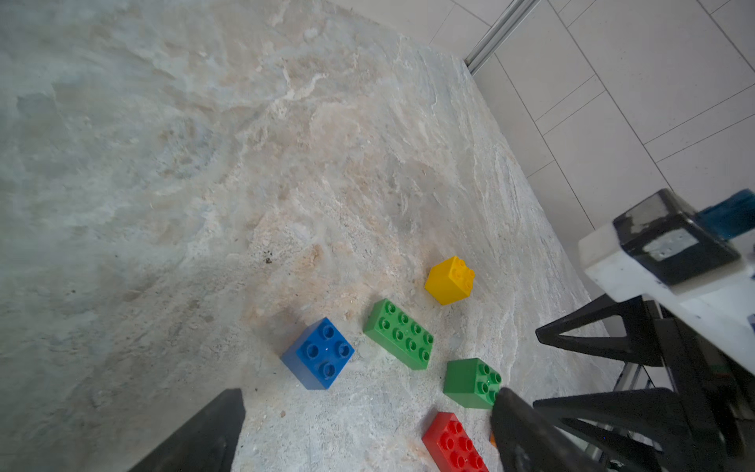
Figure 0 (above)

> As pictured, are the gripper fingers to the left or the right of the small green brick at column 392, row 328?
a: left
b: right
a
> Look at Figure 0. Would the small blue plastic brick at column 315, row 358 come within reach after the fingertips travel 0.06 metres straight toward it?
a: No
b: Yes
a
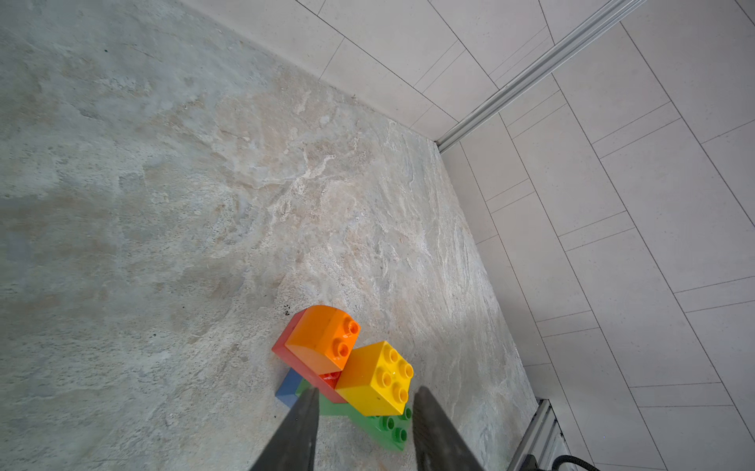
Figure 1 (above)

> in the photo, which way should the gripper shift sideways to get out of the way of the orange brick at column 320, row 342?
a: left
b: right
b
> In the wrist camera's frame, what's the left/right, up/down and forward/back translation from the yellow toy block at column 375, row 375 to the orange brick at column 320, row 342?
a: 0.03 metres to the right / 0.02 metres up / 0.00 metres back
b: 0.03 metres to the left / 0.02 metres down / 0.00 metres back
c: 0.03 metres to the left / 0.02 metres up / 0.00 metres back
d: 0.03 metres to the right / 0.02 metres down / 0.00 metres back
c
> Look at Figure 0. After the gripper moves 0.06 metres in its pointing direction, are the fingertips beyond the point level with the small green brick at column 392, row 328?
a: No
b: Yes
a
